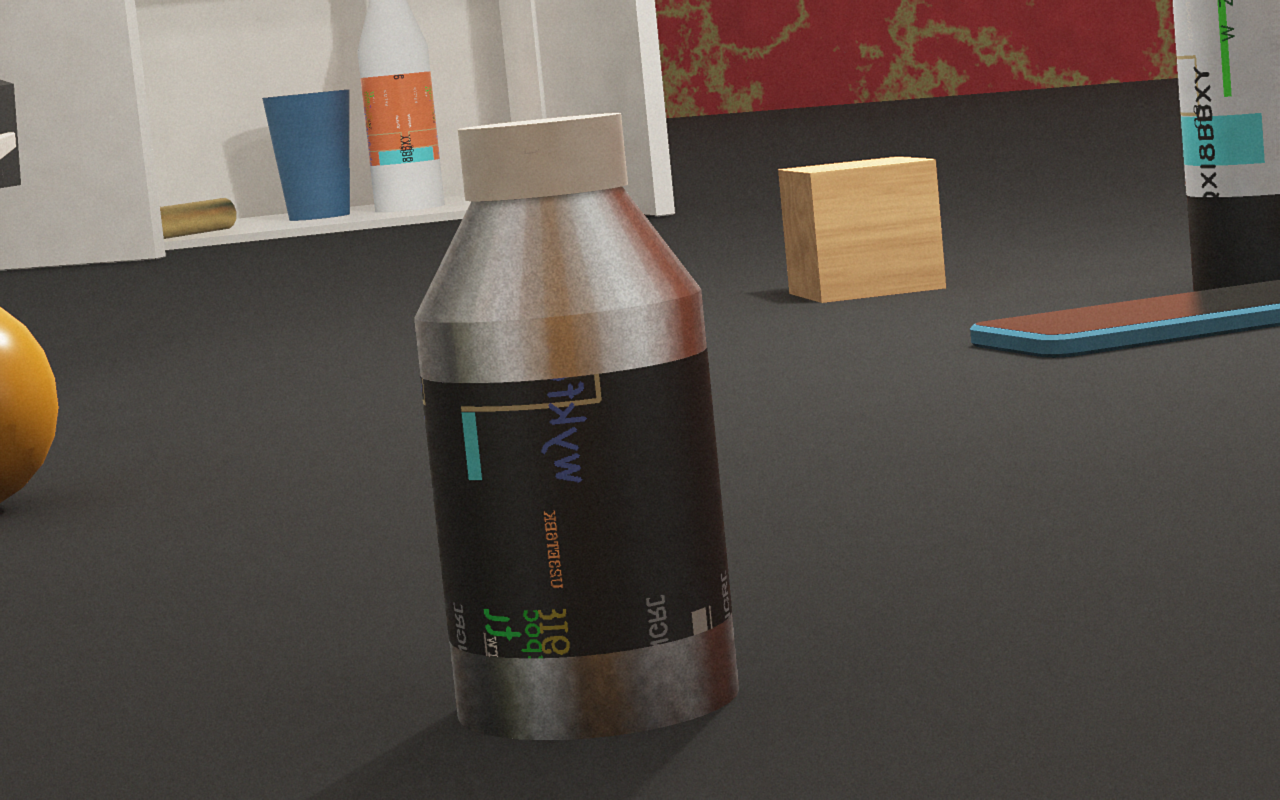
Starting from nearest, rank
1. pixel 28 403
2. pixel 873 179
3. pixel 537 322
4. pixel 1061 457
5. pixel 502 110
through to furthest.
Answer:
pixel 537 322 < pixel 1061 457 < pixel 28 403 < pixel 873 179 < pixel 502 110

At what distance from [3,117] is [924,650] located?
878 millimetres

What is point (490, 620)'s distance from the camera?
47.0 centimetres

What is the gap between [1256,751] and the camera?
1.371 ft

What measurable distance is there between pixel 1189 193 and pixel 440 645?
597mm

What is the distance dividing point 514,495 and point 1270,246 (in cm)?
64.4

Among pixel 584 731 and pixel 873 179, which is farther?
pixel 873 179

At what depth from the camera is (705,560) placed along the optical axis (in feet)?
1.556

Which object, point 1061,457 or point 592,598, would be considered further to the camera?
point 1061,457

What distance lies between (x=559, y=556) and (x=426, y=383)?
41 millimetres

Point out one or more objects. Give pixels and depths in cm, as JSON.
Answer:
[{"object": "cube", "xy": [862, 229], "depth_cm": 118.5}]

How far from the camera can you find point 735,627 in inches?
21.40

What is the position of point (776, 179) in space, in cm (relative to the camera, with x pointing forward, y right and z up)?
(227.0, 11.8, 19.1)

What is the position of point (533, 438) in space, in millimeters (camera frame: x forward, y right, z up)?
(460, -19, -7)

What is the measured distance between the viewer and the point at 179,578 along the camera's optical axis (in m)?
0.661

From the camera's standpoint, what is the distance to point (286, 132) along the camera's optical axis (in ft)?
7.273

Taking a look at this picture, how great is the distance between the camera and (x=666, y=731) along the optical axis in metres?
0.466

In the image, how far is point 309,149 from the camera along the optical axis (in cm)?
221.6
